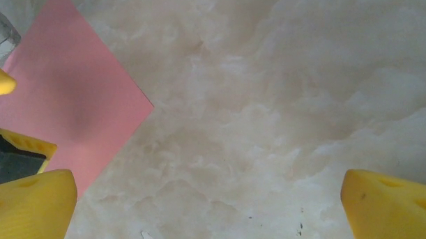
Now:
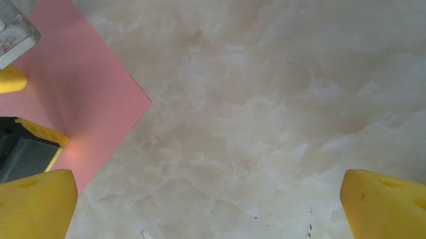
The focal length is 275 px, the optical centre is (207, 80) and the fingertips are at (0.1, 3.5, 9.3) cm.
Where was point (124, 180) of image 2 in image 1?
[125, 181]
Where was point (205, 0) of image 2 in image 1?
[206, 12]
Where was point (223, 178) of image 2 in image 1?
[220, 180]
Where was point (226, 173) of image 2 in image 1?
[223, 175]
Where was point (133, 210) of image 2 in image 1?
[132, 211]
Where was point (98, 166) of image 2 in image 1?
[99, 169]
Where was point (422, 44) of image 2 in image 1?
[402, 60]
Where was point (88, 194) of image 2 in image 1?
[88, 196]
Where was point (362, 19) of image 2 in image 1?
[350, 36]
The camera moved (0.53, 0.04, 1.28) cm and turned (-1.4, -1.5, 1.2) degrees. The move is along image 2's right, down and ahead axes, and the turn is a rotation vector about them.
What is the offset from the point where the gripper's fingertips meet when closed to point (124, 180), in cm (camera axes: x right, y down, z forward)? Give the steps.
Same point in image 1: (125, 181)
Lens distortion: small
Corrected for the turn = (125, 181) rotated by (1.4, 1.5, -1.2) degrees = (135, 174)
Shift in x = 135 - 124 = 11 px
Pixels from centre = 135 - 207 = -72 px
Depth = (focal length · move right - pixels from centre · move ahead) / shift = (275 · 0.53 - (-72) · 1.28) / 11 = (145.75 - (-92.16)) / 11 = 237.91 / 11 = 21.6 cm
Right of the camera = (x - centre x) · depth / focal length = (124 - 207) · 21.6 / 275 = -6.5 cm
Down from the camera = (y - centre y) · depth / focal length = (180 - 80) · 21.6 / 275 = 7.9 cm
From the fingertips = (right, down, depth) - fingertips = (-6.5, 7.9, 21.6) - (0.1, 3.5, 9.3) = (-6.6, 4.4, 12.3) cm
Between the fingers? no
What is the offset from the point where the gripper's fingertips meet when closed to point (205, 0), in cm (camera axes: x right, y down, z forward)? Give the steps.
Same point in image 1: (206, 12)
Lens distortion: small
Corrected for the turn = (206, 12) rotated by (1.4, 1.5, -1.2) degrees = (212, 5)
Shift in x = 212 - 205 = 7 px, too small to triangulate
Depth by eye ≈ 20.2 cm
Right of the camera = (x - centre x) · depth / focal length = (205 - 207) · 20.2 / 275 = -0.1 cm
Down from the camera = (y - centre y) · depth / focal length = (0 - 80) · 20.2 / 275 = -5.9 cm
From the fingertips = (right, down, depth) - fingertips = (-0.1, -5.9, 20.2) - (0.1, 3.5, 9.3) = (-0.2, -9.4, 10.9) cm
Between the fingers? no
